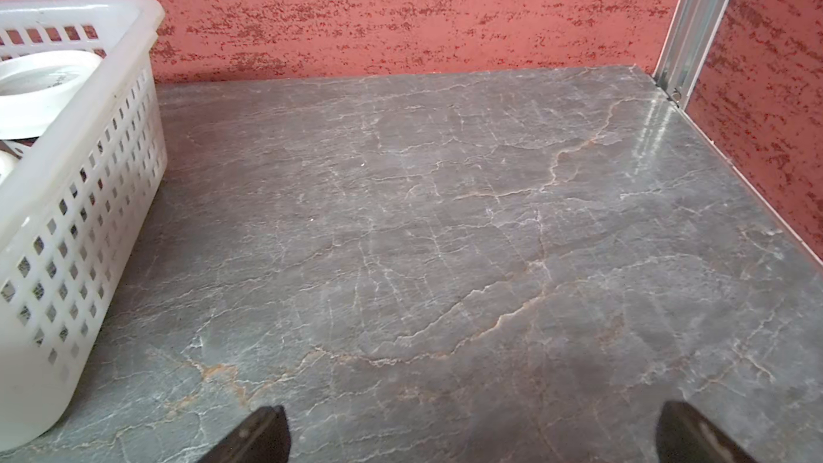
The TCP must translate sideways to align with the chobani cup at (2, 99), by 24.1 centimetres to the left.
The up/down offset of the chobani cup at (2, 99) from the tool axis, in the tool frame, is 4.2 centimetres up.
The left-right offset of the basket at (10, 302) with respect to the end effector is 16.5 centimetres to the left.
